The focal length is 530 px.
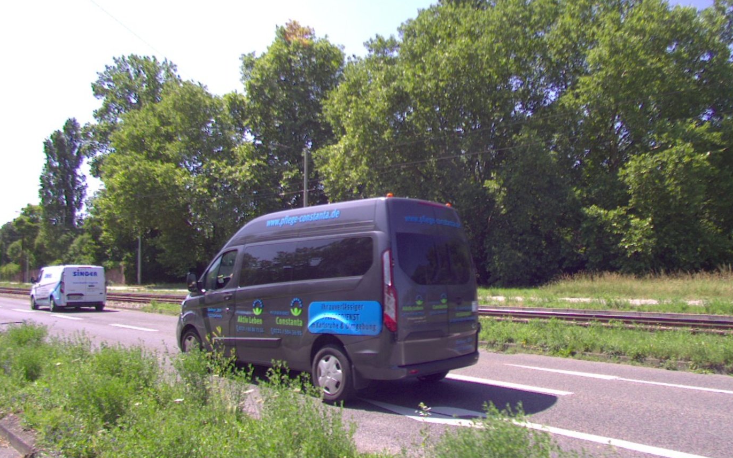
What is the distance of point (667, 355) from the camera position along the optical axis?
28.7 ft

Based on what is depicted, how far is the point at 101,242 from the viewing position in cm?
6133

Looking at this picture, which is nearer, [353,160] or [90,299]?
[90,299]

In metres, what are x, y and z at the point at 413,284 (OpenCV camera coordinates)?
(0.48, 0.54, 5.30)

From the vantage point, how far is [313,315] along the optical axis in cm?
635

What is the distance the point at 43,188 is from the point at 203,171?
45.1 meters

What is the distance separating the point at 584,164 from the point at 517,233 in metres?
42.1

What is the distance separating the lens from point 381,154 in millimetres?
34002

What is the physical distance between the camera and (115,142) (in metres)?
53.6

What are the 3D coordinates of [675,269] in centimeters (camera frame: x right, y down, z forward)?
(1949, 242, 3199)

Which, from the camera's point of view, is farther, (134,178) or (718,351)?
(134,178)

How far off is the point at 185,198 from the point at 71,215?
42623 millimetres

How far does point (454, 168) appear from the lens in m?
37.2

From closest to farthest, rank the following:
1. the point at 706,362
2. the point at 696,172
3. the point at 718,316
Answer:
the point at 706,362 → the point at 718,316 → the point at 696,172

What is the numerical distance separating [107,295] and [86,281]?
3.07ft

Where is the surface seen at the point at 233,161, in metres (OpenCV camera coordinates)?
(-12.15, -6.04, 51.04)

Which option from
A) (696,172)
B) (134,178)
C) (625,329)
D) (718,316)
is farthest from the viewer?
(134,178)

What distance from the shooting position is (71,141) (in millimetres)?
81947

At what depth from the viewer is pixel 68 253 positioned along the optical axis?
75980 mm

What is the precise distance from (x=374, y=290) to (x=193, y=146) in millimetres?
53791

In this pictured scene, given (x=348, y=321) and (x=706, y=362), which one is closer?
(x=348, y=321)

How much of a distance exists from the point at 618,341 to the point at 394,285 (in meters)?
6.34

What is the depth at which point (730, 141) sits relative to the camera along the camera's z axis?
32576 mm
